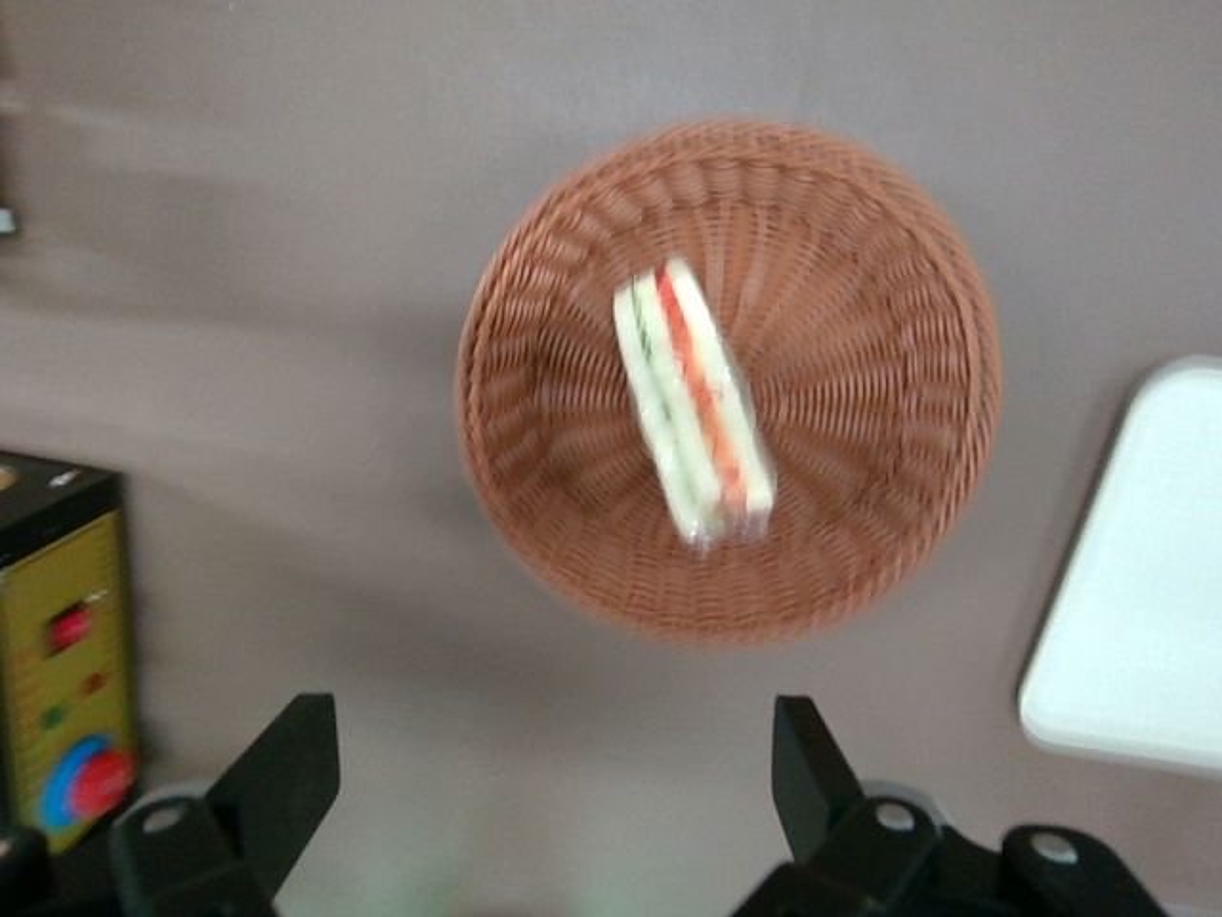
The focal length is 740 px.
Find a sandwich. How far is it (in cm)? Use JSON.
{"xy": [692, 402], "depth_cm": 36.5}
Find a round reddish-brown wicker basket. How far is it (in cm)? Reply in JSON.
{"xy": [858, 383], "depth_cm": 43.4}
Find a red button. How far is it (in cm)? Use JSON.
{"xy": [104, 782], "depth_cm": 50.8}
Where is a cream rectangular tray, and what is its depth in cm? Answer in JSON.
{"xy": [1144, 574], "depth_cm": 47.4}
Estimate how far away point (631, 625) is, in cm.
45.1
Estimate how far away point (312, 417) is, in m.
0.478
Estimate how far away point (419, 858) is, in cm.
59.7
